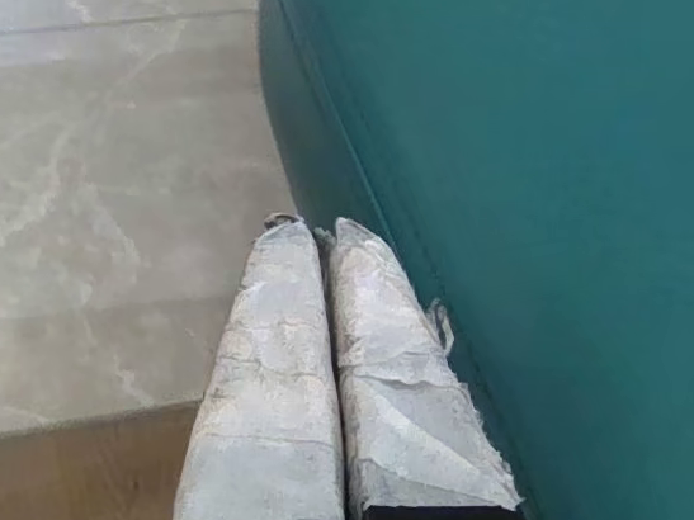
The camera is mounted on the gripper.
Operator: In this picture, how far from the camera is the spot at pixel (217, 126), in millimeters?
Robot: It's roughly 1039 millimeters from the lens.
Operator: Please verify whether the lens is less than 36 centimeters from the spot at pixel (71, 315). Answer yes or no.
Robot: no
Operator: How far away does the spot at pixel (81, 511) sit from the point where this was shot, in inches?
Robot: 28.3 inches from the camera.
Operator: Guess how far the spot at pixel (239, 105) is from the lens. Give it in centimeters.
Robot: About 106.9 centimeters from the camera.
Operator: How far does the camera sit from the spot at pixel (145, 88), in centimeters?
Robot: The depth is 106.1 centimeters.
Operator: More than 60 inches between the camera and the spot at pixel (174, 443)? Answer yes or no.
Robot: no
